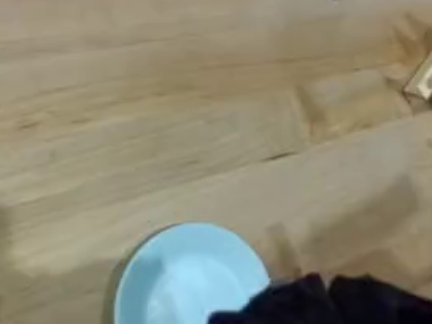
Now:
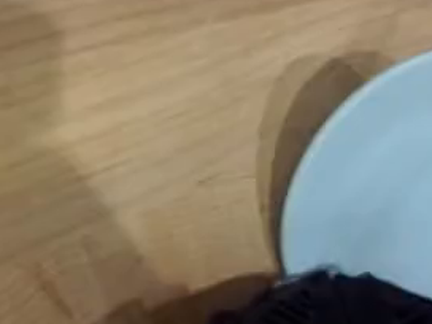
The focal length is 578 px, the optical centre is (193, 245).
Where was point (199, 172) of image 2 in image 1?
[85, 286]
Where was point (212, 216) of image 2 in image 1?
[94, 310]
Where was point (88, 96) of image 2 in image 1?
[19, 253]
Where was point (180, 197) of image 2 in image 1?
[73, 300]
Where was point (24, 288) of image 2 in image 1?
out of view
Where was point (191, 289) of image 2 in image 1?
out of view
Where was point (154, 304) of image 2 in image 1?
out of view
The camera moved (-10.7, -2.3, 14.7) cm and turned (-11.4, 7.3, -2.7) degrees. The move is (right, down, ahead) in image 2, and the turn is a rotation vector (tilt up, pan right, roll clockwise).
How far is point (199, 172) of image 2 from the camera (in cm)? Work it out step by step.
Match in image 1: (85, 286)
Lens distortion: small
Without the rotation = (85, 286) rotated by (11.4, -7.3, 2.7) degrees = (6, 163)
Disparity in x = 6 - 199 = -193 px
Pixels from centre = 6 - 193 = -187 px
Depth = (focal length * move right - pixels from centre * move ahead) / disparity = (578 * (-10.7) - (-187) * 14.7) / (-193) = (-6184.6 - (-2748.9)) / (-193) = -3435.7 / (-193) = 17.8 cm
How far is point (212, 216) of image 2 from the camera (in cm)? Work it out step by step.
Match in image 1: (94, 310)
Lens distortion: small
Without the rotation = (94, 310) rotated by (11.4, -7.3, 2.7) degrees = (16, 188)
Disparity in x = 16 - 212 = -196 px
Pixels from centre = 16 - 193 = -177 px
Depth = (focal length * move right - pixels from centre * move ahead) / disparity = (578 * (-10.7) - (-177) * 14.7) / (-196) = (-6184.6 - (-2601.9)) / (-196) = -3582.7 / (-196) = 18.3 cm
